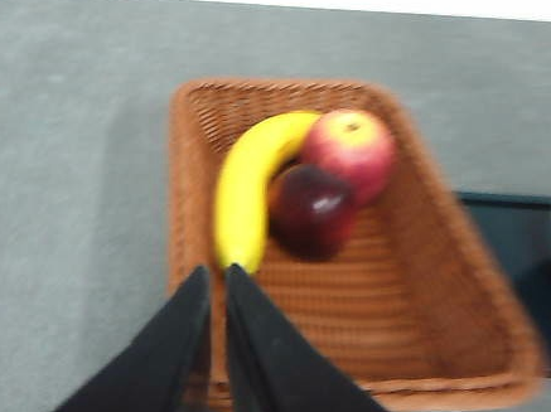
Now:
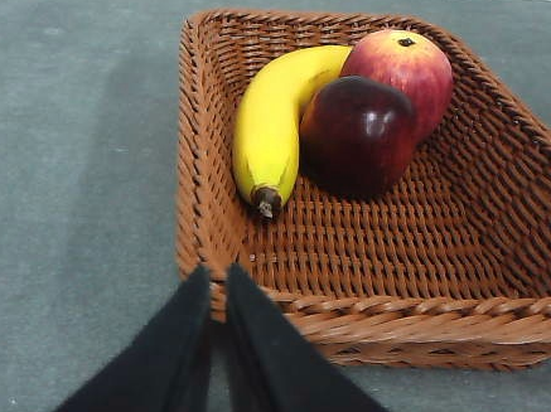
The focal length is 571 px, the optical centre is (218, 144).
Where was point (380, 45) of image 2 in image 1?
[330, 132]
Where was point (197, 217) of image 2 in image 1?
hidden
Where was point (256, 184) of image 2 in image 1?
[230, 261]
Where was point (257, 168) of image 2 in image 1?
[231, 248]
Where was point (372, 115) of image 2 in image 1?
[321, 202]
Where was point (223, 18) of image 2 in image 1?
[205, 88]
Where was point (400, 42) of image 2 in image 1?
[347, 127]
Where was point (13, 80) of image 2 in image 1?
[27, 137]
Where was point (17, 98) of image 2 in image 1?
[32, 159]
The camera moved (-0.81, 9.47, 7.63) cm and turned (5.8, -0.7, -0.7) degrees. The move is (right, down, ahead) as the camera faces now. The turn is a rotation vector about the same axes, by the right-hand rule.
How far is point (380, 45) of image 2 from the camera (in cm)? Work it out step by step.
In image 1: (330, 132)
Lens distortion: small
With the camera's turn undone = (330, 132) rotated by (-5.8, 0.7, 0.7) degrees = (337, 191)
Disparity in y = 191 - 45 = 146 px
Pixels from centre = 191 - 144 = 47 px
Depth = (focal length · move down - pixels from centre · move ahead) / disparity = (571 · 9.47 - 47 · 7.63) / 146 = (5407.37 - 358.61) / 146 = 5048.76 / 146 = 34.6 cm
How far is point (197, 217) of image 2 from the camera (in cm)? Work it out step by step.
In image 1: hidden, so can't triangulate
Estimated depth ≈ 22.5 cm
